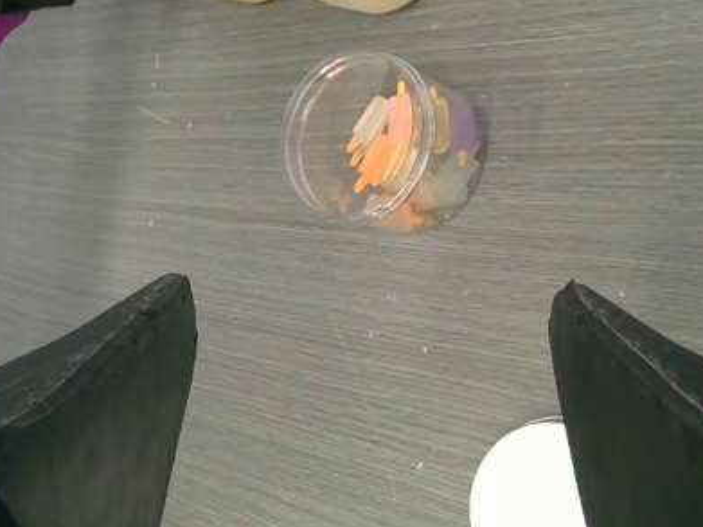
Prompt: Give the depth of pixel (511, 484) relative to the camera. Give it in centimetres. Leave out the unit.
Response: 34.8

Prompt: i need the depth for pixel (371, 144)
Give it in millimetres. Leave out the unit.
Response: 404

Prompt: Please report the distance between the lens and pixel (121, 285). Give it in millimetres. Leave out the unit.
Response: 554

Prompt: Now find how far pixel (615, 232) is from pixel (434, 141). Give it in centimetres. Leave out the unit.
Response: 9.1

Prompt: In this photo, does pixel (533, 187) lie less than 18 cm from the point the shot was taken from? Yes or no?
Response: no

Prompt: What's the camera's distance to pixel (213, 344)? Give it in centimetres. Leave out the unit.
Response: 49.1

